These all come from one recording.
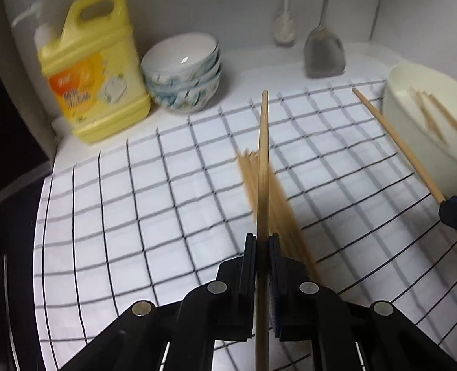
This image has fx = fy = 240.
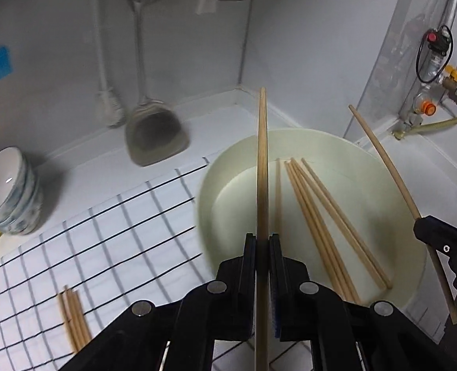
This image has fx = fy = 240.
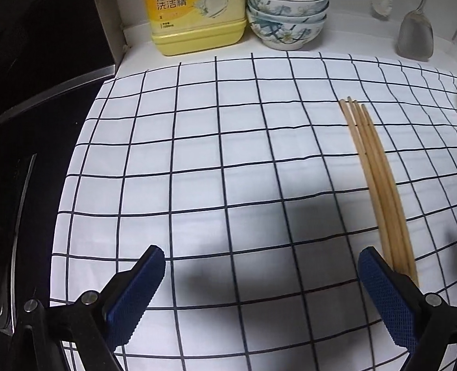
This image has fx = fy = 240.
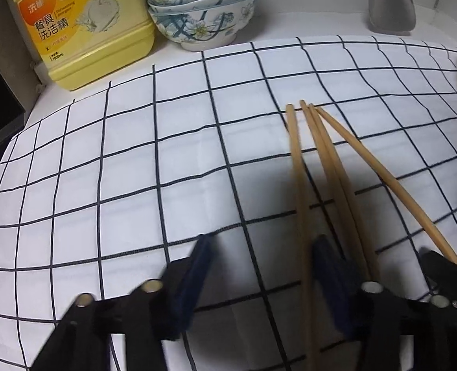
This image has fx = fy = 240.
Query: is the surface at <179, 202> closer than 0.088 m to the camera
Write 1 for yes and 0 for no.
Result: 0
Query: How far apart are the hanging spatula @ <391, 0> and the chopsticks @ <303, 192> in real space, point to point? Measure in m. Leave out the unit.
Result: 0.307
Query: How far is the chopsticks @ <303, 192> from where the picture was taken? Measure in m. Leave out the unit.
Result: 0.136
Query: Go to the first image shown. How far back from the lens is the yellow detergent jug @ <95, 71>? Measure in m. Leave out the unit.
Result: 0.262
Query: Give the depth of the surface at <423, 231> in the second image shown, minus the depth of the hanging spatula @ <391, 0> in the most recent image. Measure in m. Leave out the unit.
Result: -0.053
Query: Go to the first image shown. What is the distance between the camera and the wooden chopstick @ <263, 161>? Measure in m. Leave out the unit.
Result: 0.152
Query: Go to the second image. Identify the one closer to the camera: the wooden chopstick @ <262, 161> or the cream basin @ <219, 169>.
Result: wooden chopstick
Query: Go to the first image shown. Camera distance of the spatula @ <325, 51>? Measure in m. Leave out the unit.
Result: 0.362
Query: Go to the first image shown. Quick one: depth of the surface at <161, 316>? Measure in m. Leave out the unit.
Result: 0.071
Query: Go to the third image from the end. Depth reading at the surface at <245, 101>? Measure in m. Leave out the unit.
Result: 0.496
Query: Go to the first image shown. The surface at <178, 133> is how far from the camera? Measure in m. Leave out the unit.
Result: 0.325
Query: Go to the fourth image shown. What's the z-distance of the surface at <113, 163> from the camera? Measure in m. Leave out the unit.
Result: 0.165
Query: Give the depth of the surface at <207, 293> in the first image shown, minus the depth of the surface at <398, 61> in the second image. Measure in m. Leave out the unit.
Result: -0.206
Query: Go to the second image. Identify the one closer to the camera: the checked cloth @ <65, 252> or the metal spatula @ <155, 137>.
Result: checked cloth
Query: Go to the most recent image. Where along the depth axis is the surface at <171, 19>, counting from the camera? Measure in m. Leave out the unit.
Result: 0.182
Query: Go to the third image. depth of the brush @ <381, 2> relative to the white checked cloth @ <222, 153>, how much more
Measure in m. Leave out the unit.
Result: 0.056
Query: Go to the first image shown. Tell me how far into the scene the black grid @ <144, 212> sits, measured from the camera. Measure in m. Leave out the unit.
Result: 0.267
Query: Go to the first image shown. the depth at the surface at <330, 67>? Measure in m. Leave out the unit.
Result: 0.388
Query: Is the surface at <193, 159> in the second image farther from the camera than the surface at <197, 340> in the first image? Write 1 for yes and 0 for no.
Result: 1
